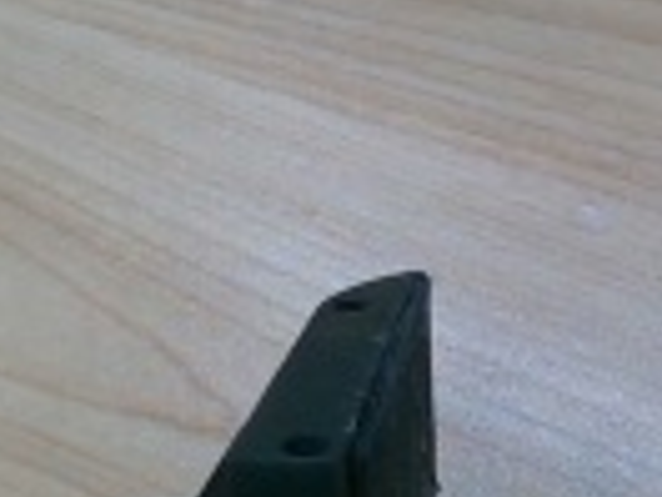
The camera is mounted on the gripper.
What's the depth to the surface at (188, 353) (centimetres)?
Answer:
14.2 cm
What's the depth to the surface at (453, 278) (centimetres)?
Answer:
14.1 cm
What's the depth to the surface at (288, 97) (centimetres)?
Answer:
16.6 cm
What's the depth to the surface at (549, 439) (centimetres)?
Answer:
12.4 cm
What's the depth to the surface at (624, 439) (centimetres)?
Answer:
12.2 cm
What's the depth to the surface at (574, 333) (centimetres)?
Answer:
13.2 cm
